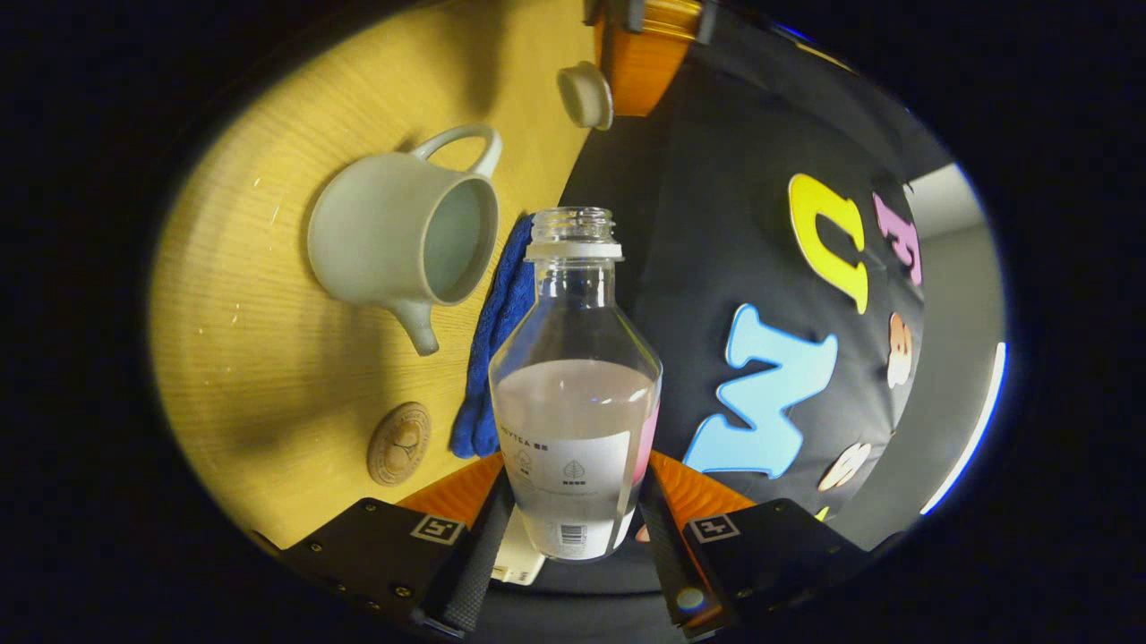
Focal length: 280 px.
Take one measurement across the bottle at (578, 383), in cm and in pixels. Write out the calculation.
Physical size ≈ 5.8 cm
Opposite edges: (491, 400), (661, 367)
Size in pixels = √((661 - 491)² + (400 - 367)²) = 173 px
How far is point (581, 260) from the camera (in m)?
0.086
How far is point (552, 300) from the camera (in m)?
0.092
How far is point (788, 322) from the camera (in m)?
0.423
